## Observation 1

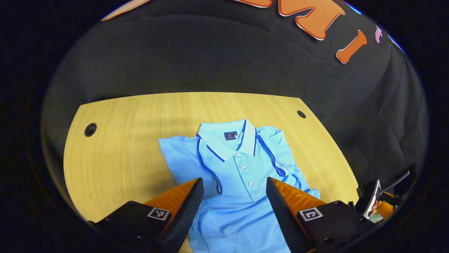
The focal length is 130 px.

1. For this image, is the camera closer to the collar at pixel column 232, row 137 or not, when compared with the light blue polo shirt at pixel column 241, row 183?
no
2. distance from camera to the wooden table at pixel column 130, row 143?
27.1cm
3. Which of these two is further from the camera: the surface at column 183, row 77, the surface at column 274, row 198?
the surface at column 183, row 77
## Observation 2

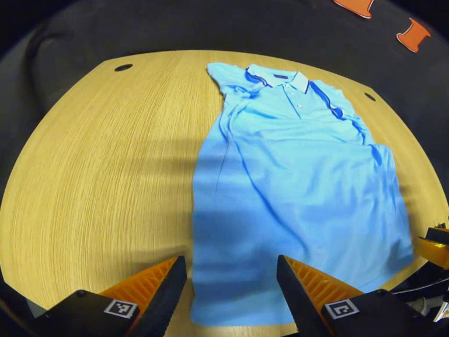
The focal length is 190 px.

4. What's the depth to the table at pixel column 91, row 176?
22.6cm
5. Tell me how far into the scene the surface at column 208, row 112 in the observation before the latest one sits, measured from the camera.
41.1cm
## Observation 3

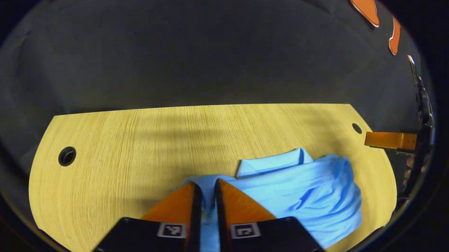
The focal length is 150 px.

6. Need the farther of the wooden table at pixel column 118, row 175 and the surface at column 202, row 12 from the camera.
the wooden table at pixel column 118, row 175
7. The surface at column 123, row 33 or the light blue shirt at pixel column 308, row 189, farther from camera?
the light blue shirt at pixel column 308, row 189
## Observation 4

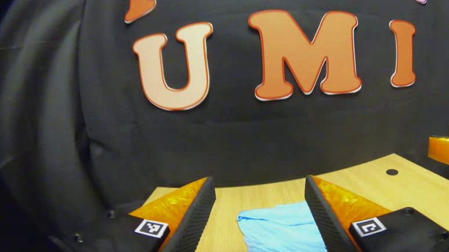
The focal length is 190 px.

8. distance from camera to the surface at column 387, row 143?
56.8cm
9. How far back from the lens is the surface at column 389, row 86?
47.4cm
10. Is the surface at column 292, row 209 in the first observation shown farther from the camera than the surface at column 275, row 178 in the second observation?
no
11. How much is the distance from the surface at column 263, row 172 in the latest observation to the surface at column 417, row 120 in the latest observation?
76.5cm
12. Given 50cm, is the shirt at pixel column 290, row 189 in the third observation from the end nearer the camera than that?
yes
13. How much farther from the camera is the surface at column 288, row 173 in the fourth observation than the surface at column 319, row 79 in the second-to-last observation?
36.1cm
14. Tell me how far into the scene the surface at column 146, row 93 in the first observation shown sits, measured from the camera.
39.2cm
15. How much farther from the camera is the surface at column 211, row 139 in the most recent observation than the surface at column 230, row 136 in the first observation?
31.1cm
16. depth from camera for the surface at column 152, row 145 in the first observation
28.9cm
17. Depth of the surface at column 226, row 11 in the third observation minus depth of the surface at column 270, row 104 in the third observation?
-24.8cm
